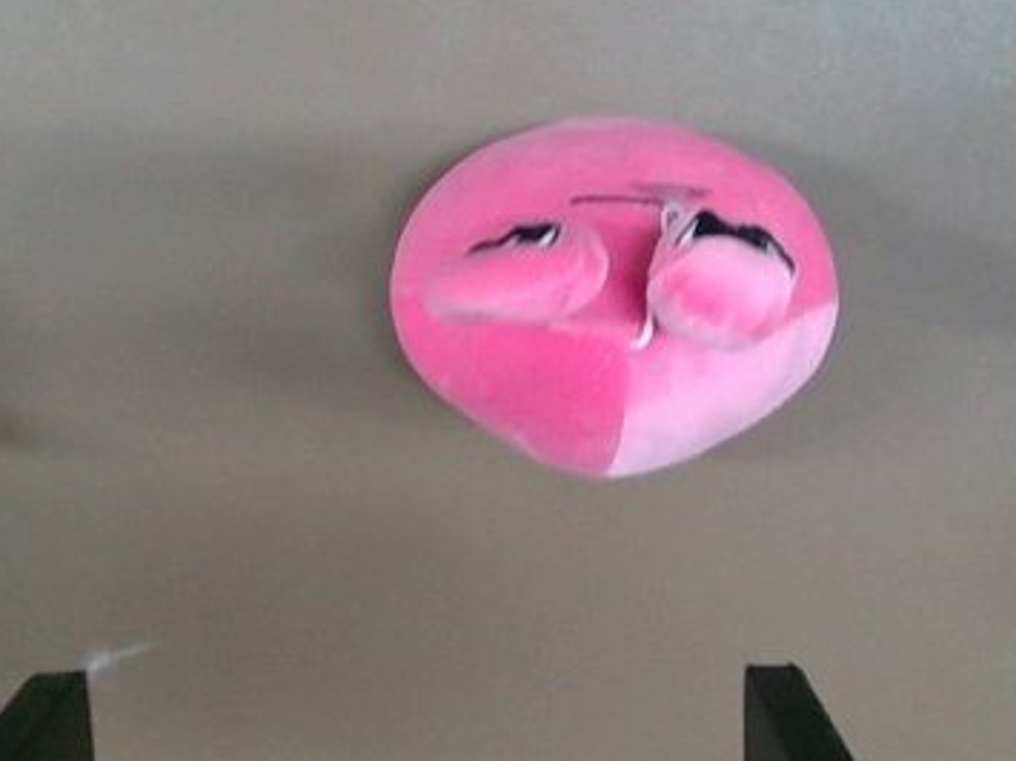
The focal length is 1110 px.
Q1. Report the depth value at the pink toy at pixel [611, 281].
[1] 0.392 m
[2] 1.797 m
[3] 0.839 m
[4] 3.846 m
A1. [1]

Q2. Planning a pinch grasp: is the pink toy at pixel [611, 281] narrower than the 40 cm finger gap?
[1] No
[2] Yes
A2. [2]

